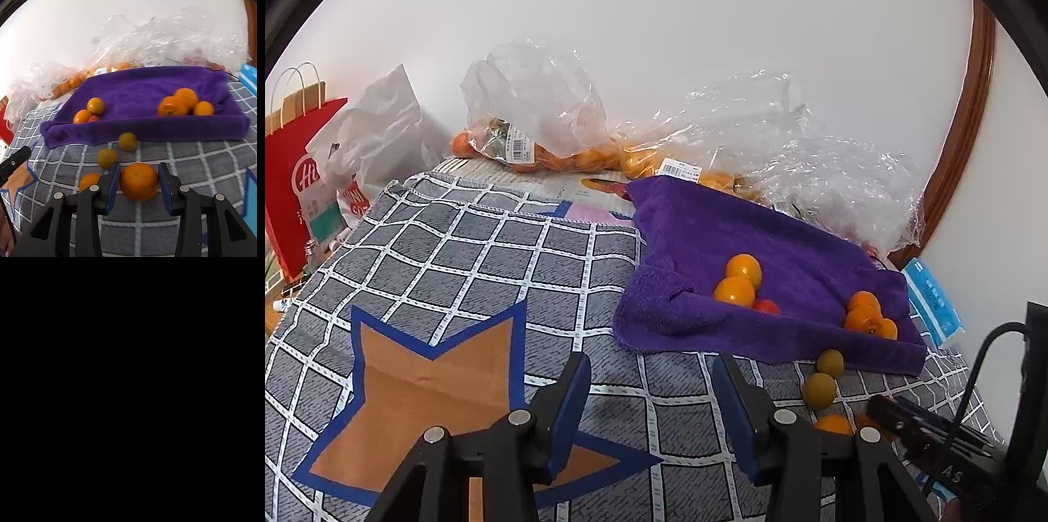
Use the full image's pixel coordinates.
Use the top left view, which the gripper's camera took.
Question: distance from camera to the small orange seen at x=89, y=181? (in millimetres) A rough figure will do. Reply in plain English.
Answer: About 118 millimeters from the camera.

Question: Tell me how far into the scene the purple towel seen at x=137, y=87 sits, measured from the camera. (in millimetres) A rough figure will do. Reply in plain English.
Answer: Somewhere near 279 millimeters.

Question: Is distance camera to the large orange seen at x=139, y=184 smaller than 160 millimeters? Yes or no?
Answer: Yes.

